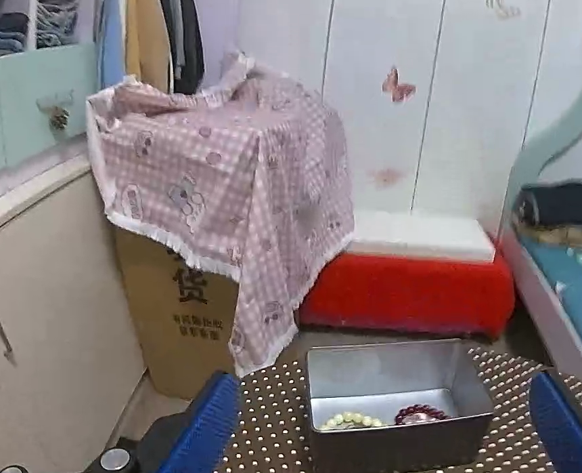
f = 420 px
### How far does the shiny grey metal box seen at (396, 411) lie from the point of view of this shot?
roughly 1.2 feet

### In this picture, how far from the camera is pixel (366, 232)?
roughly 4.8 feet

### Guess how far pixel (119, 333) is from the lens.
roughly 3.7 feet

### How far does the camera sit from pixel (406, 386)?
roughly 1.2 feet

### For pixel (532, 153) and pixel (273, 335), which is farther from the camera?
pixel (532, 153)

